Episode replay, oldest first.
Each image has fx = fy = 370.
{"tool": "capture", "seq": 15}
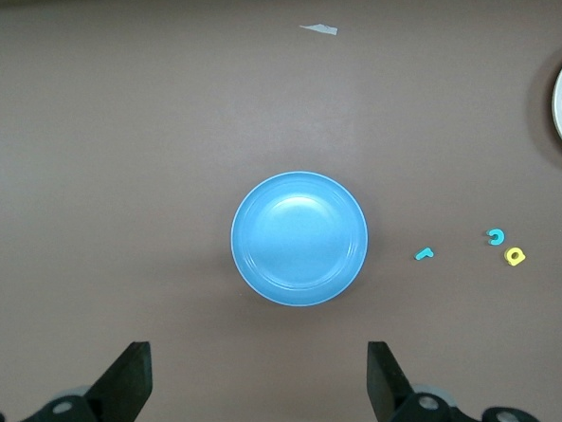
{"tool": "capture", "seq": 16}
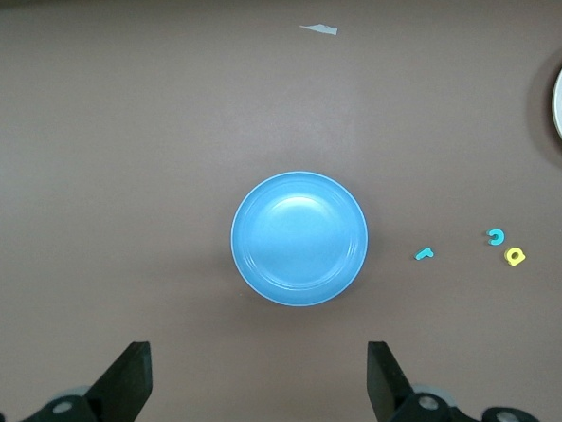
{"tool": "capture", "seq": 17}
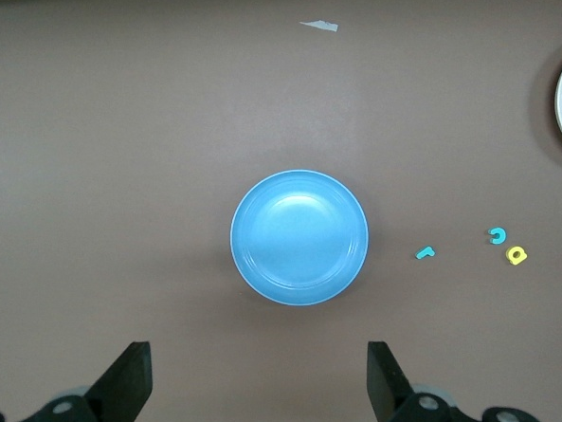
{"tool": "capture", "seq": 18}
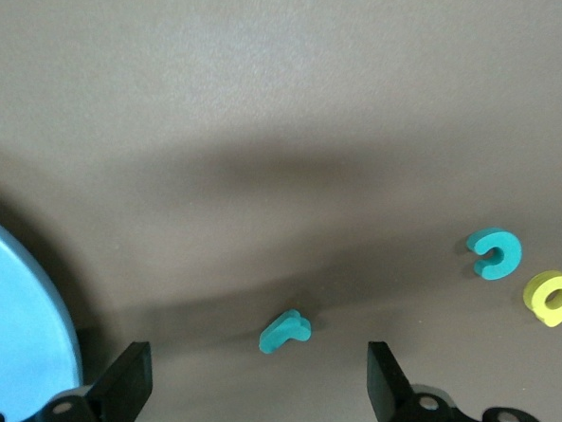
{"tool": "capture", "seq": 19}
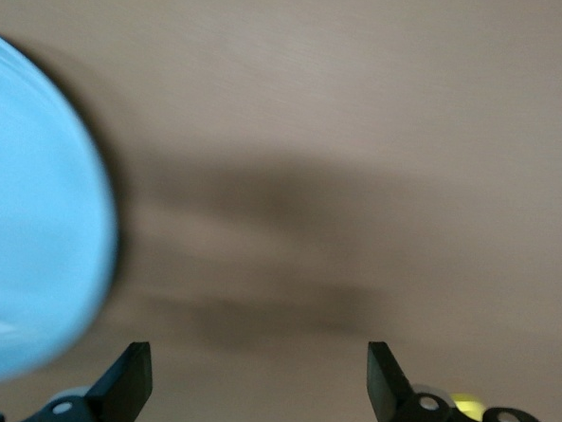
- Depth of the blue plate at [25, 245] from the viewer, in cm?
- The depth is 20 centimeters.
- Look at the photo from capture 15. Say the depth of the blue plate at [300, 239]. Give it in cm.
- About 55 centimeters.
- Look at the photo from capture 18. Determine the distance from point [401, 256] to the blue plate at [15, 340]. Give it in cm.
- Roughly 19 centimeters.
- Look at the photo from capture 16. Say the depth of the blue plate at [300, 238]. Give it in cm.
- Approximately 55 centimeters.
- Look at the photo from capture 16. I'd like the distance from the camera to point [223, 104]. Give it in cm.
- I'd say 54 centimeters.
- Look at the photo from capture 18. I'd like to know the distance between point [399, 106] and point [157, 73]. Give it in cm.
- Around 11 centimeters.
